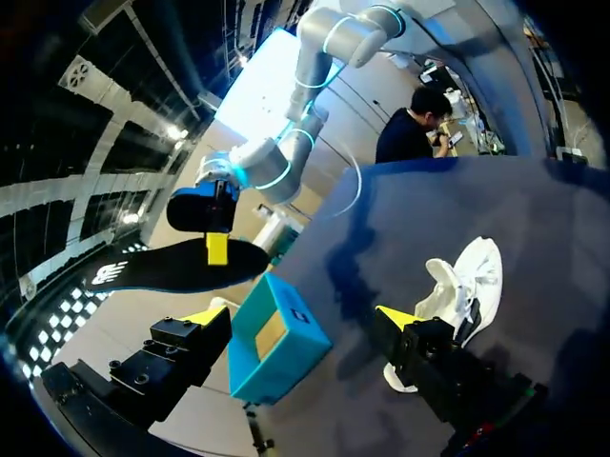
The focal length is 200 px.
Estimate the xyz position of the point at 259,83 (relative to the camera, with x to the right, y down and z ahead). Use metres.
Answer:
(-0.365, -1.266, 1.325)

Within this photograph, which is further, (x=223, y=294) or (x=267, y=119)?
(x=223, y=294)

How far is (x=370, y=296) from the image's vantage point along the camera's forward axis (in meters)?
0.466

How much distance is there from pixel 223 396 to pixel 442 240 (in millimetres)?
2291

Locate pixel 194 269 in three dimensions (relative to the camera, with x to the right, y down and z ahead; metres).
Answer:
(-0.116, 0.039, 0.191)

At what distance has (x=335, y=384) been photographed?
0.367 metres

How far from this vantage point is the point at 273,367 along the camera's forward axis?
41.2cm

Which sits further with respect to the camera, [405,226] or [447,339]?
[405,226]

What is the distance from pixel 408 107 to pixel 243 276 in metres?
2.909

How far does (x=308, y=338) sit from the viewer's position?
1.401 feet

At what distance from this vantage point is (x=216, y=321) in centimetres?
8.4

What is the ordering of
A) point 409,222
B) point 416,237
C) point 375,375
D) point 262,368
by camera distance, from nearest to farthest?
point 375,375, point 262,368, point 416,237, point 409,222

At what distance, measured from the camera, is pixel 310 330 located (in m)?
0.471

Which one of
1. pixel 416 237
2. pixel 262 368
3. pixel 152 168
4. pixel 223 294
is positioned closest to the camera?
pixel 262 368

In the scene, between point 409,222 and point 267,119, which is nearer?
point 409,222

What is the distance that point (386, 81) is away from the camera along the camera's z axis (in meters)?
1.870

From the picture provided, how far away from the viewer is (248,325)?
762mm

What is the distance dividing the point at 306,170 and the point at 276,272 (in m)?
1.499

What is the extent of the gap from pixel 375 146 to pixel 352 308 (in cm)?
225.0

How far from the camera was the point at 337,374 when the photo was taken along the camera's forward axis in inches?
15.13

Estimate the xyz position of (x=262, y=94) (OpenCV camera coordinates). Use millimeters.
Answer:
(-346, -1189, 1405)

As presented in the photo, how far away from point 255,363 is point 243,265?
0.600 m

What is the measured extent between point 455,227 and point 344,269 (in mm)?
355
